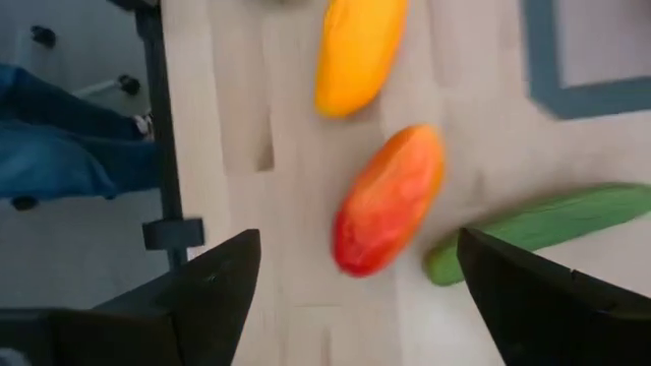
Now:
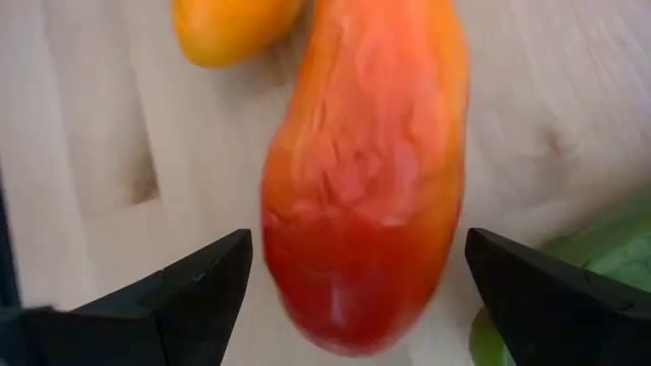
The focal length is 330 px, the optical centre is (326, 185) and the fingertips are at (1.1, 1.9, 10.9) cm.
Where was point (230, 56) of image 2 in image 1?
[339, 115]
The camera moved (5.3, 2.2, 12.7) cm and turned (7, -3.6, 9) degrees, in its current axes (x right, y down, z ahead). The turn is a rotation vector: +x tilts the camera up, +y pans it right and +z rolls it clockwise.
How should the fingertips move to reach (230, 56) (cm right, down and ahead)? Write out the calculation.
Same point in image 1: (339, 115)
Lens distortion: small
With the camera's turn undone = (339, 115) rotated by (-7, 3.6, -9) degrees = (352, 153)
Shift in x = 352 − 230 = 122 px
Pixels from centre = 352 − 326 = 26 px
Depth = (focal length × move right − pixels from centre × move ahead) / shift = (330 × 5.3 − 26 × 12.7) / 122 = (1749 − 330.2) / 122 = 1418.8 / 122 = 11.6 cm
Right of the camera = (x − centre x) × depth / focal length = (230 − 326) × 11.6 / 330 = -3.4 cm
Down from the camera = (y − centre y) × depth / focal length = (56 − 185) × 11.6 / 330 = -4.5 cm
Offset = (right, down, depth) − fingertips = (-3.4, -4.5, 11.6) − (1.1, 1.9, 10.9) = (-4.5, -6.4, 0.7) cm
Between the fingers? no
